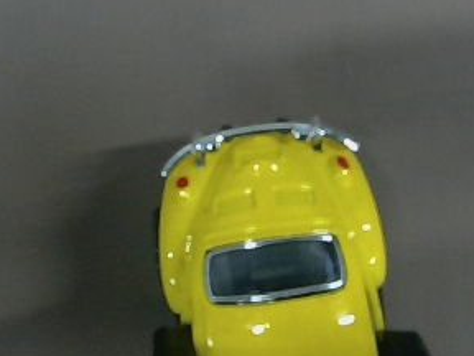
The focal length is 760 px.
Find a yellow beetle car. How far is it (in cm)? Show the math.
Position in the image: (272, 233)
Edge pixels: (179, 317), (381, 305)
Size in the image = √((381 − 179)² + (317 − 305)²) = 202 px
Physical size ≈ 3.9 cm
Depth = focal length × physical size / size in the image = 760 × 3.9 / 202 = 14.7 cm
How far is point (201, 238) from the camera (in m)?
0.149
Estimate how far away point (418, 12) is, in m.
0.188
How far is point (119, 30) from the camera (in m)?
0.187
